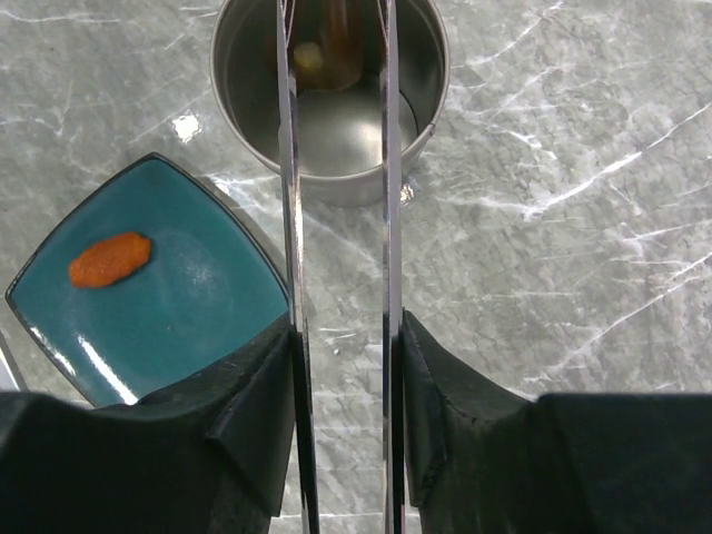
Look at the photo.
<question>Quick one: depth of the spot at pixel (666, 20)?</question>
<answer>Depth: 33.2 cm.</answer>
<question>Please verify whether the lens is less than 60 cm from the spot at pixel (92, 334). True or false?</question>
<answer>true</answer>
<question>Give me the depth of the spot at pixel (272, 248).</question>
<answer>35.2 cm, roughly.</answer>
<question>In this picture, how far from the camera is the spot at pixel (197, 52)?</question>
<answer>Roughly 34.5 cm from the viewpoint.</answer>
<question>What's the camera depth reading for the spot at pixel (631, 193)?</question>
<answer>Depth: 34.0 cm.</answer>
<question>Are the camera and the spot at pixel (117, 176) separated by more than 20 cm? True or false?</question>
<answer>true</answer>
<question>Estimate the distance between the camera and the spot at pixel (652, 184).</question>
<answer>Roughly 33.9 cm.</answer>
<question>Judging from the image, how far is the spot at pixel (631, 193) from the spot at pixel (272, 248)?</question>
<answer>roughly 28.7 cm</answer>
